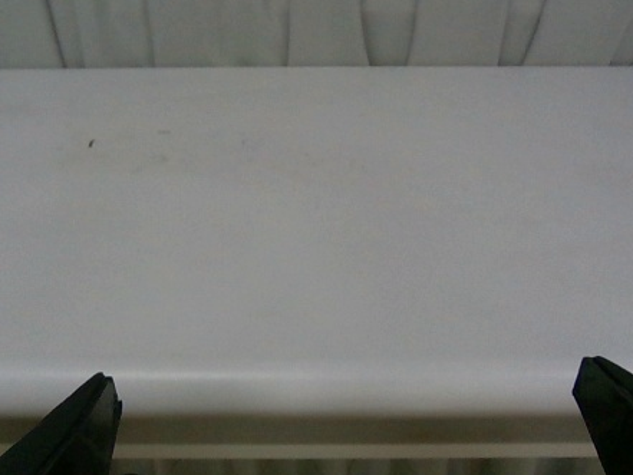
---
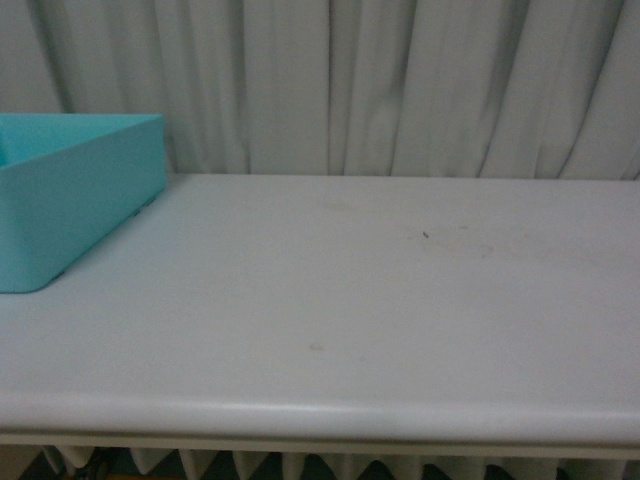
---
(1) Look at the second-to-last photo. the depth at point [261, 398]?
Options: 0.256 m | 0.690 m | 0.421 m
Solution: 0.256 m
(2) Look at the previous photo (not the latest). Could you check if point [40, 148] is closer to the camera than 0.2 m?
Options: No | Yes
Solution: No
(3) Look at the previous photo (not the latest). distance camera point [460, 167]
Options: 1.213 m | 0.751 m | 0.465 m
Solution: 0.465 m
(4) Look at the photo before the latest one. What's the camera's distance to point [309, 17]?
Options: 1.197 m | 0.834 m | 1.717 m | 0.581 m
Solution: 0.581 m
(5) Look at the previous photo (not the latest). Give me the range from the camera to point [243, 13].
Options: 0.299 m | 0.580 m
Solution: 0.580 m
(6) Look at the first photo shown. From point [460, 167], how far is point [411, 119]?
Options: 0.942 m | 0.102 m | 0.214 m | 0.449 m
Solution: 0.102 m
